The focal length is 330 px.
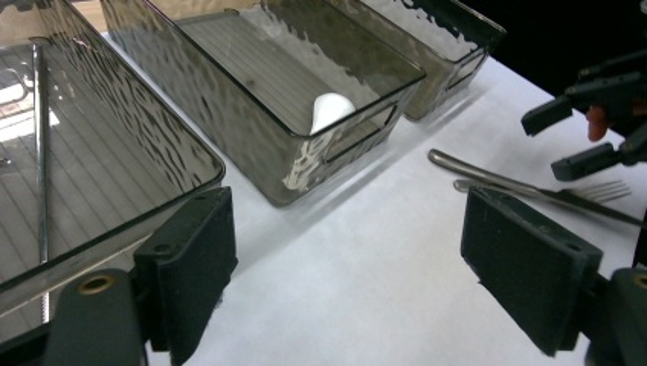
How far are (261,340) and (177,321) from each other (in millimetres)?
139

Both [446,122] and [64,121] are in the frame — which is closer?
[64,121]

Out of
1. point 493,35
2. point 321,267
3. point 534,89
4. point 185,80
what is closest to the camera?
point 321,267

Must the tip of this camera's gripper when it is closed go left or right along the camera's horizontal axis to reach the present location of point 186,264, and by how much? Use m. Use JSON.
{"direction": "left", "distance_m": 0.038}

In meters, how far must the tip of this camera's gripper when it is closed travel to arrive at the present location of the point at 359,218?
0.15

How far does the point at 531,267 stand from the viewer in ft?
0.24

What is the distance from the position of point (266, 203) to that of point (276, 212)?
1.1 centimetres

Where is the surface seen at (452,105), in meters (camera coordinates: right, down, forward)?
(0.158, -0.095, 0.404)

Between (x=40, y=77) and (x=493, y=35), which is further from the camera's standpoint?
(x=493, y=35)

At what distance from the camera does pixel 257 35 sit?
0.38 metres

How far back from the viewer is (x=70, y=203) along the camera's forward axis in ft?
0.68

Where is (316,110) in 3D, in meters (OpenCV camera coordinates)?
(-0.006, -0.067, 0.304)

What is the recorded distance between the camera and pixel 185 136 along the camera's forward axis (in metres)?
0.18

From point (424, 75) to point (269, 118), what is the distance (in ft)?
0.48

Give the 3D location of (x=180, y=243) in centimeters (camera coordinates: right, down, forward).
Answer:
(-2.9, 1.2, 6.8)

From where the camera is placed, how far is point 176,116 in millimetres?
176

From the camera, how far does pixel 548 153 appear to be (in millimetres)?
394

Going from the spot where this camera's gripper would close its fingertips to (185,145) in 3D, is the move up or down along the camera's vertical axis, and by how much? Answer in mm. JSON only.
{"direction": "up", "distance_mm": 29}

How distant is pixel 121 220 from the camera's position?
0.21 m

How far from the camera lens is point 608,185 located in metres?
0.38

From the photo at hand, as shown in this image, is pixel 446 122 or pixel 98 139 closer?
pixel 98 139

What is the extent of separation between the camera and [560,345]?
6.9cm

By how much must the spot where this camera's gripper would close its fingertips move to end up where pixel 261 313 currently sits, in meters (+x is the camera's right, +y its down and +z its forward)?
(-0.047, 0.071, 0.086)

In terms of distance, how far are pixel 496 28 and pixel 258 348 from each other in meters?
0.43

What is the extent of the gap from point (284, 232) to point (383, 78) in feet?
0.56

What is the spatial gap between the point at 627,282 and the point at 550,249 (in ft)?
0.04

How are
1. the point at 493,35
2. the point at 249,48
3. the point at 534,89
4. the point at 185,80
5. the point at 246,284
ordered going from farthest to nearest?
1. the point at 534,89
2. the point at 493,35
3. the point at 249,48
4. the point at 185,80
5. the point at 246,284
